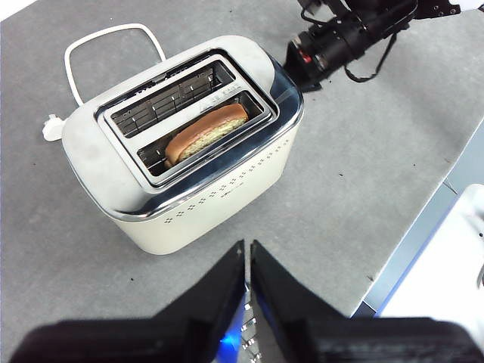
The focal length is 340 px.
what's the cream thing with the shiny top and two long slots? It's a two-slot toaster.
Hey, how wide's the toaster at (228, 182)? In cm, please. Round it. Write numbers in words. Twenty-five centimetres
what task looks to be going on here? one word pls toasting
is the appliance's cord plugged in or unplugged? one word unplugged
